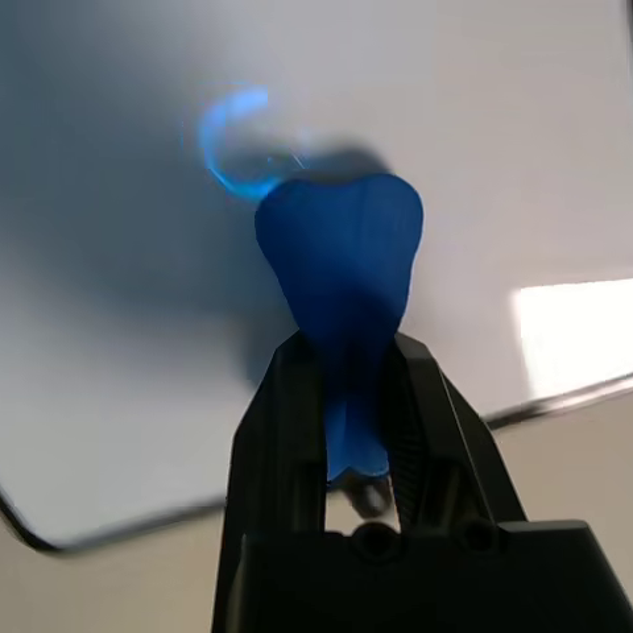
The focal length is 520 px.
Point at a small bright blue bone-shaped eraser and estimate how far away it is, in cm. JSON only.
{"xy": [339, 244], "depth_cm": 12.2}
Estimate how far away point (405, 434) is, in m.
0.10
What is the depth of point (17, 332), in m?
0.16
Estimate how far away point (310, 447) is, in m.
0.09
